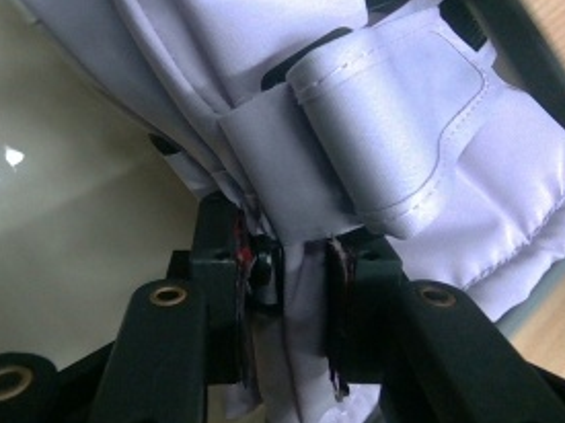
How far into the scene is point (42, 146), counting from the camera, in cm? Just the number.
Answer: 15.0
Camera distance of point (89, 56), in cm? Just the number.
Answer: 8.4
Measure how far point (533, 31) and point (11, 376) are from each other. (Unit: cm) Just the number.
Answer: 16.7
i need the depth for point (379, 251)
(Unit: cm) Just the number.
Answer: 8.1
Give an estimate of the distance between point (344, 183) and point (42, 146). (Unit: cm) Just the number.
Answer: 12.1
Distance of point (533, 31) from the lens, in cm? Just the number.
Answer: 14.9
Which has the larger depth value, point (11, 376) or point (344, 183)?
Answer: point (344, 183)
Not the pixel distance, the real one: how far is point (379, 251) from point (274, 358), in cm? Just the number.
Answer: 3.0
